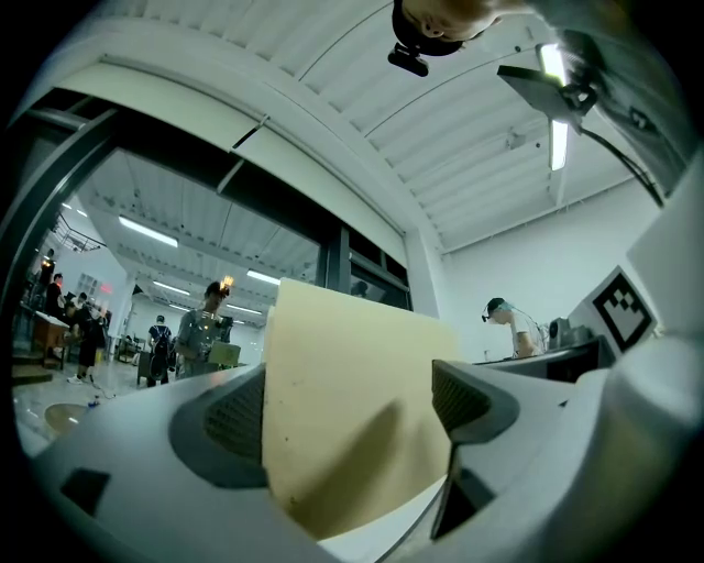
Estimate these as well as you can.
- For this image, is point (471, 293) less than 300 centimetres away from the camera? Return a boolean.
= true
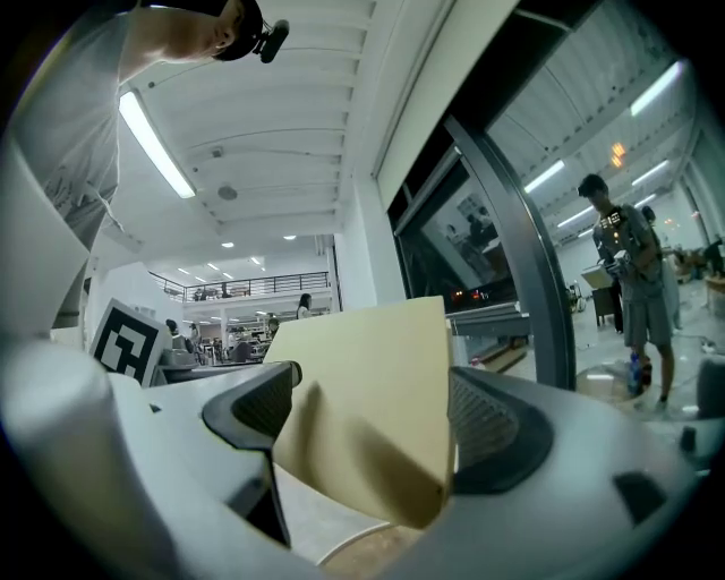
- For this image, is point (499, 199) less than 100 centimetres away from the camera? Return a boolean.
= true
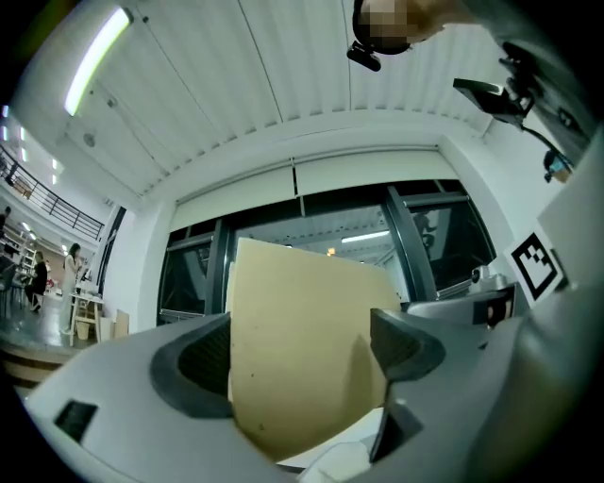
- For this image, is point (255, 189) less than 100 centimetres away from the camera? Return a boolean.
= false
